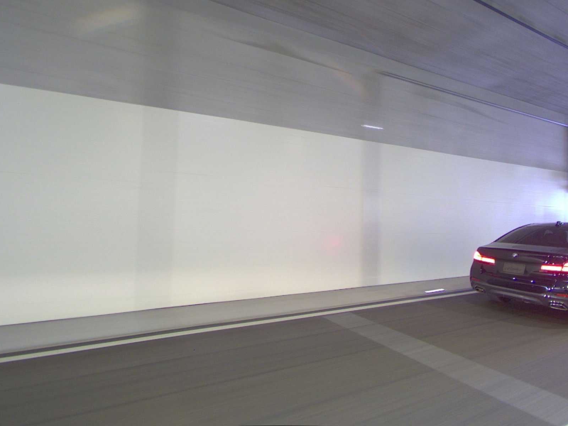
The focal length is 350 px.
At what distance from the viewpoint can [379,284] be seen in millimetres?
7509

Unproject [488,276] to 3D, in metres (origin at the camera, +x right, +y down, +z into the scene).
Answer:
(2.90, 0.86, 4.94)

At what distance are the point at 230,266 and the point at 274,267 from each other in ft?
2.77

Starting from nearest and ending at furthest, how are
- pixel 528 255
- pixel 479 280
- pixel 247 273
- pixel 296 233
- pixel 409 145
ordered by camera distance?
pixel 528 255 < pixel 479 280 < pixel 247 273 < pixel 296 233 < pixel 409 145

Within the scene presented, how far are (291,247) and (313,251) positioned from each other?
51 cm

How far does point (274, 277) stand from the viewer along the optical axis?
636 cm

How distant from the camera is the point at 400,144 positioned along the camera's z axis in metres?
8.04

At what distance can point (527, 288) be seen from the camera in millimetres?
4541

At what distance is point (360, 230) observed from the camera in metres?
7.39

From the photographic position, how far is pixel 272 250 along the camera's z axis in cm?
637

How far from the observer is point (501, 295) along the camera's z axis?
4792 mm

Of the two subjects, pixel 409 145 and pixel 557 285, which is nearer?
pixel 557 285

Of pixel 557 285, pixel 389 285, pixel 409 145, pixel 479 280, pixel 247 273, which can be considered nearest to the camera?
pixel 557 285

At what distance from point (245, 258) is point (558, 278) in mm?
4449

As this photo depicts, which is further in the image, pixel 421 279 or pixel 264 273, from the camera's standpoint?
pixel 421 279

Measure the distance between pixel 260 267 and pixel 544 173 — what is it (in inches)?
407

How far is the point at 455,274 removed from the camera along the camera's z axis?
17.5 ft

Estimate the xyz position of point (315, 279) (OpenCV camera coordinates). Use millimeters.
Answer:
(613, 1253, 6832)

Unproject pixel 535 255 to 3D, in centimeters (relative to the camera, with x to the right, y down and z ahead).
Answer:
(335, 54, 464)

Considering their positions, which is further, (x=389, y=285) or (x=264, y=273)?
(x=389, y=285)

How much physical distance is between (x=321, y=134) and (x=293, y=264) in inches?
98.3

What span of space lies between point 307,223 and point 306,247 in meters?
0.43

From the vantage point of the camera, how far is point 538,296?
14.3ft
